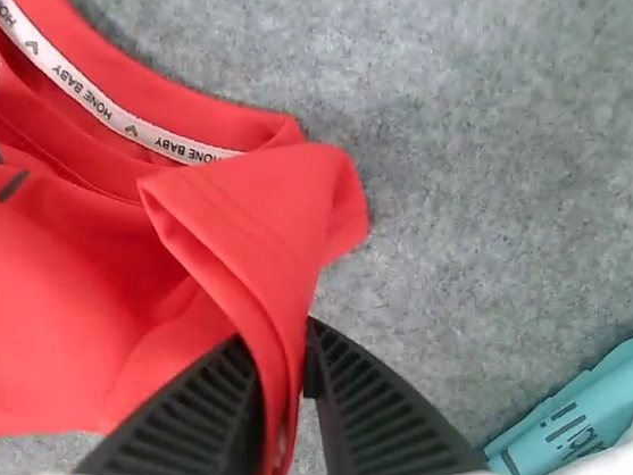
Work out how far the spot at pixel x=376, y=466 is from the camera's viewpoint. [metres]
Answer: about 0.084 metres
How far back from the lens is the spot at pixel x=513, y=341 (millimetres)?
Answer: about 215 millimetres
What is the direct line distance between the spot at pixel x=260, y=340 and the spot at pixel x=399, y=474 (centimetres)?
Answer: about 4.5 centimetres
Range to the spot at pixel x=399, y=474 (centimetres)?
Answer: about 8.1 centimetres
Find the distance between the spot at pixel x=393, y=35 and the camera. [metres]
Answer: about 0.193 metres
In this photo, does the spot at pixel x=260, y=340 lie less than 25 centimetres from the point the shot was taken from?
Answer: yes
